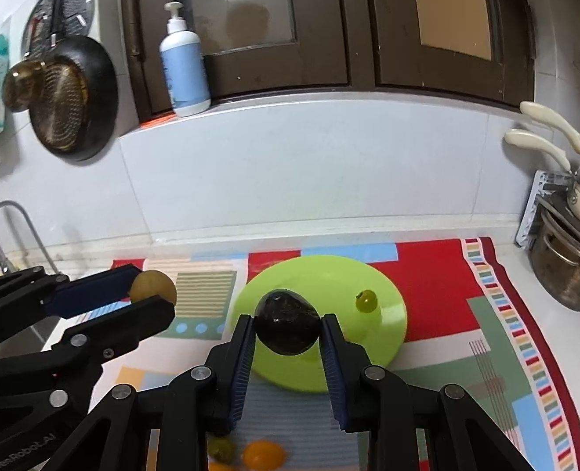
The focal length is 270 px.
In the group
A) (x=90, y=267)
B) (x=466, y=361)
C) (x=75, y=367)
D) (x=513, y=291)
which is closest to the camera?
(x=75, y=367)

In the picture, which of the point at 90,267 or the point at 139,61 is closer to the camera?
the point at 139,61

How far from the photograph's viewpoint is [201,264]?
0.436 m

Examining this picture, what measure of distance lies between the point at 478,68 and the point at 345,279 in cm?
44.2

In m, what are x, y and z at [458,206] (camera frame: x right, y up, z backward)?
(0.290, 0.053, -0.400)

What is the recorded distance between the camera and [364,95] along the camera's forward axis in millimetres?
347

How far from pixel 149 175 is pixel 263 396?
14.28 inches

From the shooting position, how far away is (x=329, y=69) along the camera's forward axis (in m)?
0.356

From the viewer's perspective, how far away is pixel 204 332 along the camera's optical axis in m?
0.331

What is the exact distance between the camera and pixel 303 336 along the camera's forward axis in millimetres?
105

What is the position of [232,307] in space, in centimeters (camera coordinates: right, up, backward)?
(-8.1, -10.1, -36.6)

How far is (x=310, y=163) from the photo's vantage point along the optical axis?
14.83 inches

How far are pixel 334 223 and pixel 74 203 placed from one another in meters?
0.505

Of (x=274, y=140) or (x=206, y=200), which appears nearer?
(x=274, y=140)

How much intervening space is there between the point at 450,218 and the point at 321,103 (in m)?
0.287

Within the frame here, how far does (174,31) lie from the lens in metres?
0.276

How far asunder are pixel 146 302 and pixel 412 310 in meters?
0.324

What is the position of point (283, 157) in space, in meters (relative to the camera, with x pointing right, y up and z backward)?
(-0.009, 0.110, -0.374)

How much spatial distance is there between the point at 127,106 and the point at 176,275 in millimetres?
307

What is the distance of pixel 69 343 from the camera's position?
0.216ft

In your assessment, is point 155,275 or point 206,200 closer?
point 155,275

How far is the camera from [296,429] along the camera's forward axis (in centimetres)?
21.5

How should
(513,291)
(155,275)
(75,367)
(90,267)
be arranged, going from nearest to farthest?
1. (75,367)
2. (155,275)
3. (513,291)
4. (90,267)
